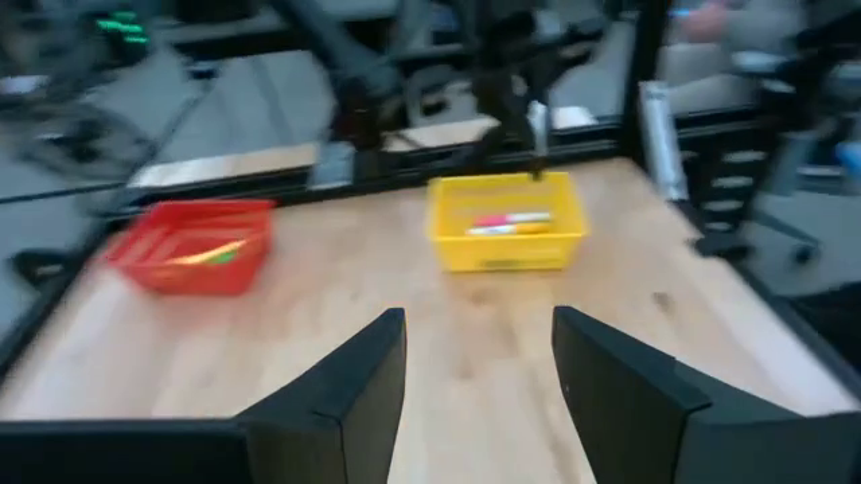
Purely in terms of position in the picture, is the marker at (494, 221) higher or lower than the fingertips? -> In the picture, the marker at (494, 221) appears higher than the fingertips.
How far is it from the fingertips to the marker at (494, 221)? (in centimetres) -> Around 41.7 cm to the marker at (494, 221).
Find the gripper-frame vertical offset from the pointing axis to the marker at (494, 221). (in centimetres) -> Shift 9.4 cm down.
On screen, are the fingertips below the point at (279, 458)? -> No.
